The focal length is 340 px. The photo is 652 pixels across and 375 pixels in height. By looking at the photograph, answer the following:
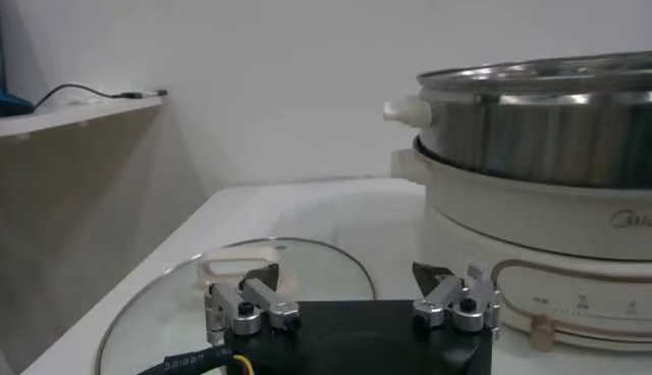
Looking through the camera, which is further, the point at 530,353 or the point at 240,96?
the point at 240,96

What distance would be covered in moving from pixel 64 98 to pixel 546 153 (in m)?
0.883

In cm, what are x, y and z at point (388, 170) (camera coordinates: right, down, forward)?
(13.5, -4.8, 72.9)

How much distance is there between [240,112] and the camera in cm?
72.2

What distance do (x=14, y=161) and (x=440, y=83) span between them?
3.340 feet

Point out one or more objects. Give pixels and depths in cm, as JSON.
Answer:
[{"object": "lid", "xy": [307, 267], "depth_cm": 43.8}, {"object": "steamer", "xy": [550, 153], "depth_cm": 23.8}]

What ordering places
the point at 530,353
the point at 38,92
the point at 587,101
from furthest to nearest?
the point at 38,92
the point at 530,353
the point at 587,101

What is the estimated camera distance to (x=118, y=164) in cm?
79.9

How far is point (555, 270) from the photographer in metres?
0.261

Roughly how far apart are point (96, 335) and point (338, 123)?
0.536 metres

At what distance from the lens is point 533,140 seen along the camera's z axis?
0.797 ft

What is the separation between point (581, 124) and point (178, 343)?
15.39 inches

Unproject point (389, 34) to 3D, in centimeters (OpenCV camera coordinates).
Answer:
(12.0, -30.0, 63.4)

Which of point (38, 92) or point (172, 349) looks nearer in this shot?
point (172, 349)

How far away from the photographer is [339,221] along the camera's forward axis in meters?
0.557

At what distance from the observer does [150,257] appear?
1.669ft

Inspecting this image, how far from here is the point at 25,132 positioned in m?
0.445

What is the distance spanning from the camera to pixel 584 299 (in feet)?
0.846
